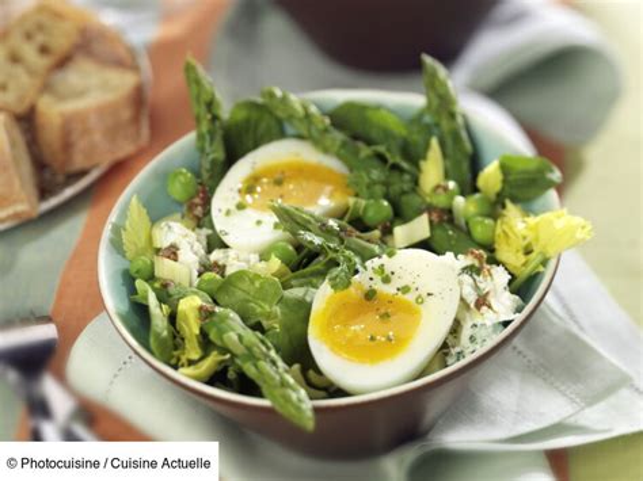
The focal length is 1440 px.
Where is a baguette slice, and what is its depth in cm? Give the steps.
Position in the image: (90, 115)
Opposite edges: (41, 152), (140, 79)
Size in the image = sqrt((140 - 41)^2 + (152 - 79)^2) = 123 px
Real size ≈ 5.2 cm
Distance from the camera = focal length * real size / size in the image = 1440 * 5.2 / 123 = 60.9 cm
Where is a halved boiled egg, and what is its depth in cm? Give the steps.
Position in the image: (384, 321)
Opposite edges: (322, 370), (453, 266)
Size in the image = sqrt((453 - 322)^2 + (370 - 266)^2) = 167 px
Real size ≈ 5.6 cm
Distance from the camera = focal length * real size / size in the image = 1440 * 5.6 / 167 = 48.3 cm
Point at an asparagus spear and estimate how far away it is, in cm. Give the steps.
Position in the image: (335, 142)
Opposite edges: (263, 90), (385, 179)
Size in the image = sqrt((385 - 263)^2 + (179 - 90)^2) = 151 px
Real size ≈ 5.7 cm
Distance from the camera = focal length * real size / size in the image = 1440 * 5.7 / 151 = 54.4 cm
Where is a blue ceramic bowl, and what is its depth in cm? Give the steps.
Position in the image: (346, 412)
Opposite edges: (114, 323), (550, 282)
Size in the image = sqrt((550 - 114)^2 + (323 - 282)^2) = 438 px
Real size ≈ 14.7 cm
Distance from the camera = focal length * real size / size in the image = 1440 * 14.7 / 438 = 48.3 cm
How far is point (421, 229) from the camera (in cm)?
52.2
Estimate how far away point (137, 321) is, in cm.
48.7
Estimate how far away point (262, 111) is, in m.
0.560
